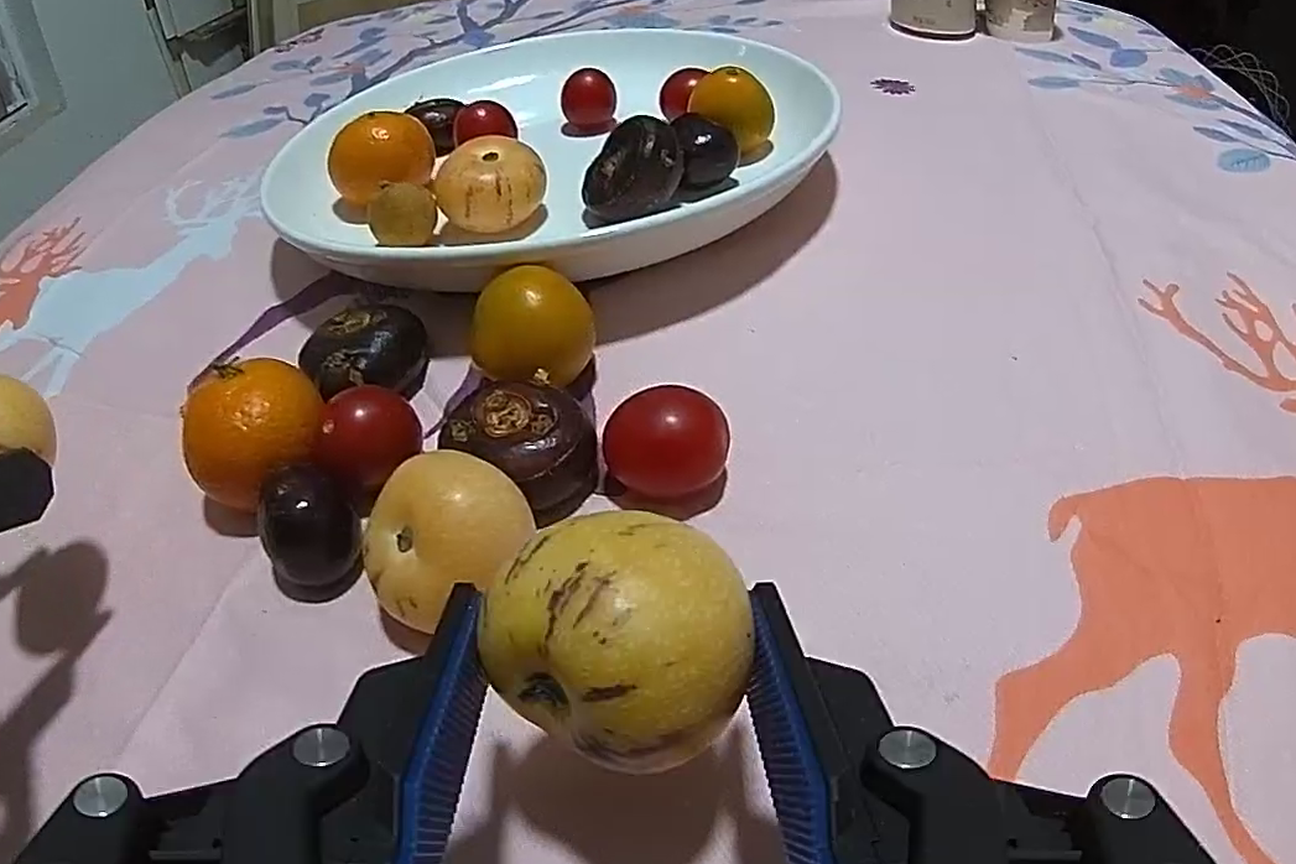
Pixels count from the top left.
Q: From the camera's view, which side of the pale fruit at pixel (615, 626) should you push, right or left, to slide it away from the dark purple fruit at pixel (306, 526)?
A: left
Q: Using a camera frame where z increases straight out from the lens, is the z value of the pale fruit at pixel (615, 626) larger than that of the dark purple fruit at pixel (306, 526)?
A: no
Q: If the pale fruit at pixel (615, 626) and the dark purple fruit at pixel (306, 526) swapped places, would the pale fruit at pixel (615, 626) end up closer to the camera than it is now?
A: no
